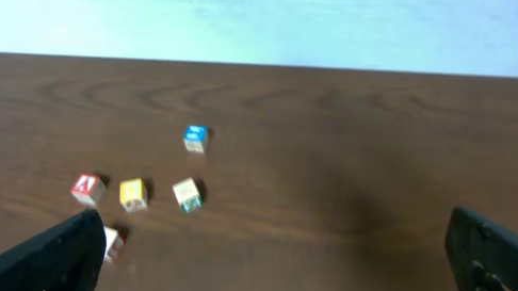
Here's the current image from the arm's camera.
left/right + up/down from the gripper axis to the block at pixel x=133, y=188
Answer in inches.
It's 7.7 in to the left and 9.1 in down.
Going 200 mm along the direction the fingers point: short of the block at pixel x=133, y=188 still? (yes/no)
yes
